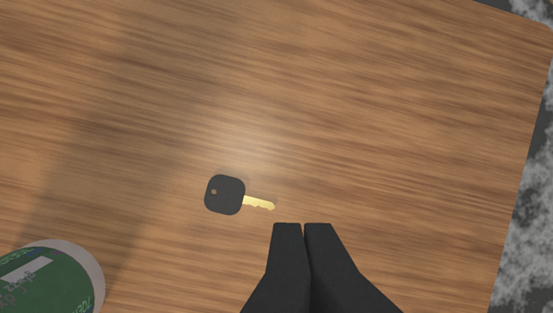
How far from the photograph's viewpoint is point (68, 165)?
20.3 cm

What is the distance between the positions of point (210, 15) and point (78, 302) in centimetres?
19.8

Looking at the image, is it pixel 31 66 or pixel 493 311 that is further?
pixel 493 311

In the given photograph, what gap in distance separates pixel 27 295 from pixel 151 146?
4.05 inches

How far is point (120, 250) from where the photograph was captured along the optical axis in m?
0.21

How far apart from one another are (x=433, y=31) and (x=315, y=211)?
160 mm

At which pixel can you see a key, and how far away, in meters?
[230, 195], 0.211 meters

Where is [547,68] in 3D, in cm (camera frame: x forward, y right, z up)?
(23.5, 21.2, 6.9)

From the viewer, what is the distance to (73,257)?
19.1cm

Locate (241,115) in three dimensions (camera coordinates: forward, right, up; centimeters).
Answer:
(21.3, -2.5, 2.9)

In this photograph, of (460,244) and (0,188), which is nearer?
(0,188)

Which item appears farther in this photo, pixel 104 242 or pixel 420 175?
pixel 420 175

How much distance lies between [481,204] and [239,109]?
0.20 m

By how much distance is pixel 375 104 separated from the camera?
22.3 centimetres

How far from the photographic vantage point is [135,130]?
8.13 inches

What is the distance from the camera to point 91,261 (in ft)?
0.66

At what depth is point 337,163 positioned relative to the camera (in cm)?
22.1

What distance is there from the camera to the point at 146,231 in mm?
210
